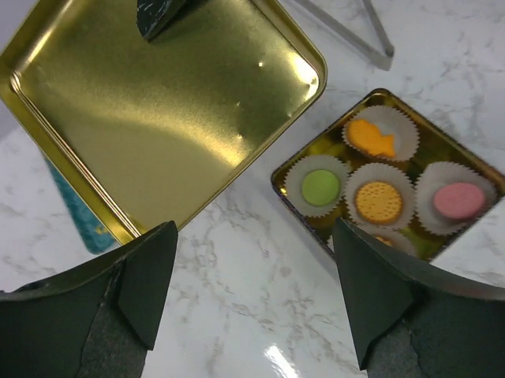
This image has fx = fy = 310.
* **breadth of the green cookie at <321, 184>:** 4.4 cm
